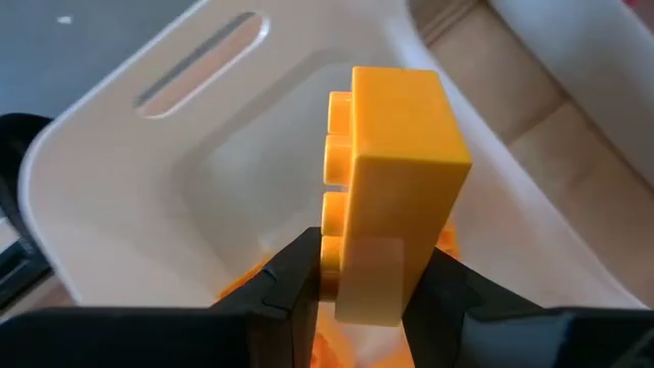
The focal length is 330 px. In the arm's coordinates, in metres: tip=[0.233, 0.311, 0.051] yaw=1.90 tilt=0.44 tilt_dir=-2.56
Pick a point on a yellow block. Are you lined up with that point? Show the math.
Yellow block: at (393, 194)
Spot straight below the gripper: (360, 245)
Error right in the picture ≈ 0.008 m
Error up in the picture ≈ 0.014 m
Picture right, in the arm's axes = (cos(yaw), sin(yaw)) = (cos(1.90), sin(1.90)) = (-0.323, 0.946)
Picture up, in the arm's axes = (-sin(yaw), cos(yaw)) = (-0.946, -0.323)
Move = error right · picture right + error up · picture up = 0.008 · (-0.323, 0.946) + 0.014 · (-0.946, -0.323) = (-0.016, 0.003) m
Target = tip + move = (0.233, 0.311) + (-0.016, 0.003) = (0.217, 0.314) m
Length of the move = √((-0.016)² + 0.003²) = 0.016 m
Lined up (within 0.02 m)? 0.016 < 0.02, so yes
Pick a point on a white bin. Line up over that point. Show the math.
White bin: at (132, 175)
Spot straight below the gripper: (360, 245)
Error right in the picture ≈ -0.100 m
Error up in the picture ≈ 0.027 m
Picture right, in the arm's axes = (cos(yaw), sin(yaw)) = (cos(1.90), sin(1.90)) = (-0.323, 0.946)
Picture up, in the arm's axes = (-sin(yaw), cos(yaw)) = (-0.946, -0.323)
Move = error right · picture right + error up · picture up = -0.100 · (-0.323, 0.946) + 0.027 · (-0.946, -0.323) = (0.007, -0.103) m
Target = tip + move = (0.233, 0.311) + (0.007, -0.103) = (0.240, 0.208) m
Length of the move = √(0.007² + (-0.103)²) = 0.103 m
Already lined up (within 0.02 m)? 0.103 ≥ 0.02, so no
